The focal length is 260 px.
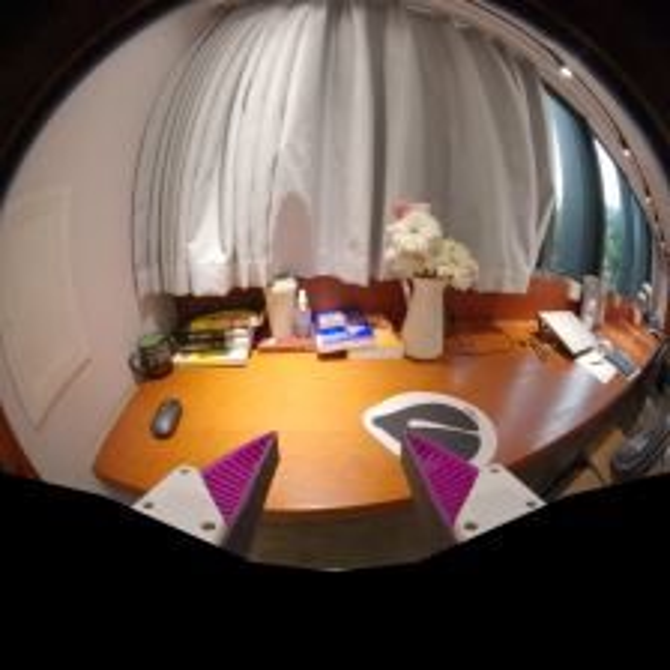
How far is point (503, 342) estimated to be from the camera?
0.755 meters

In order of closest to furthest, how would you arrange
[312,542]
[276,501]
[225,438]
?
[276,501], [225,438], [312,542]

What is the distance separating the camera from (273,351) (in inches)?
27.34

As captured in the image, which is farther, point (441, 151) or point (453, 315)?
point (453, 315)

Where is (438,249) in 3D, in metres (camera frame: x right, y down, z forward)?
(0.227, -0.187, 0.529)

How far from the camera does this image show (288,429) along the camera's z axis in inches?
17.90

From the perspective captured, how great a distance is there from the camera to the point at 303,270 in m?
0.707

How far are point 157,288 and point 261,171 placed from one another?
414 mm

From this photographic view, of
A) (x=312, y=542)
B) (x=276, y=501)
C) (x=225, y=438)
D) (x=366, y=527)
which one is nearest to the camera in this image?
(x=276, y=501)

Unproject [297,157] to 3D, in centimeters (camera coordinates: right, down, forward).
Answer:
(-8.8, -41.2, 50.2)

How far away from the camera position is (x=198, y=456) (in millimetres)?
377

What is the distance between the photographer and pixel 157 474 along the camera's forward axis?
1.049ft

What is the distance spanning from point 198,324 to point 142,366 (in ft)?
0.672

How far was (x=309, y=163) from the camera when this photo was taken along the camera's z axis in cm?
53.9

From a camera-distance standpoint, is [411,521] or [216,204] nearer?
[216,204]

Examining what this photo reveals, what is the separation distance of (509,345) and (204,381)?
3.005 feet

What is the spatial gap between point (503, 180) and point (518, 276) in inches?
12.45

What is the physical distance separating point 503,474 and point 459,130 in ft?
2.827

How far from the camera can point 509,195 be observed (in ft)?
1.900

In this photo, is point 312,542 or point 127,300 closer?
point 127,300

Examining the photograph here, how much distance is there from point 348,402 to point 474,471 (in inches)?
17.20

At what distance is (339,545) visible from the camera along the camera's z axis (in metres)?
0.856

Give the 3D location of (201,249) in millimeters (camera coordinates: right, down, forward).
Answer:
(-303, -191, 516)
